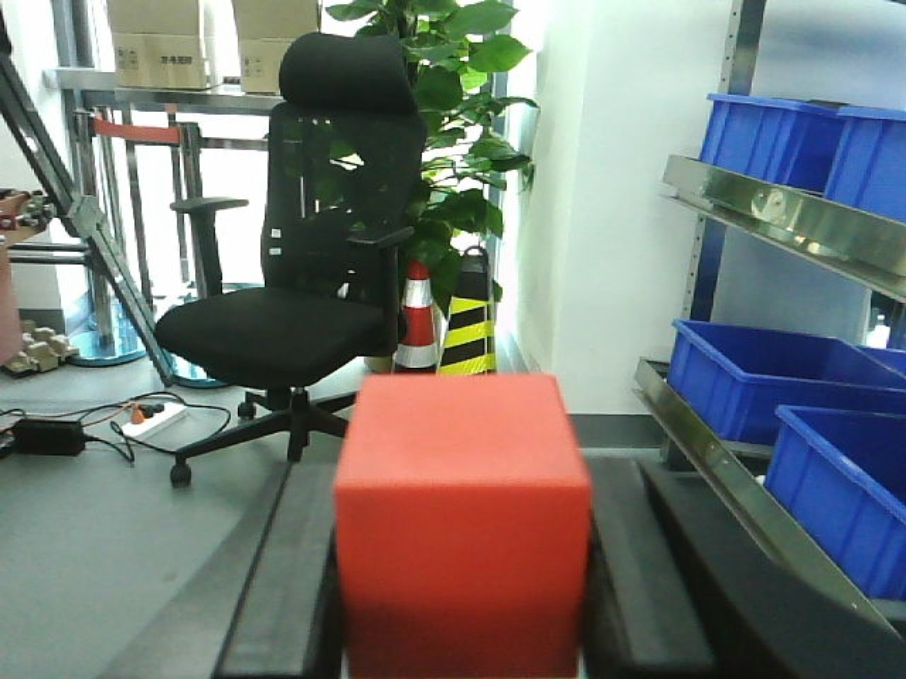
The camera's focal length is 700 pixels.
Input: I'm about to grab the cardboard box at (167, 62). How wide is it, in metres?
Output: Approximately 0.162 metres.
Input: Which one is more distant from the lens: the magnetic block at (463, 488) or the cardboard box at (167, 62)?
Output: The cardboard box.
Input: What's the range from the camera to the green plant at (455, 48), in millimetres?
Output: Looks like 2135 millimetres.
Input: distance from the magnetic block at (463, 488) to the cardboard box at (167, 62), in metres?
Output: Roughly 2.548 metres.
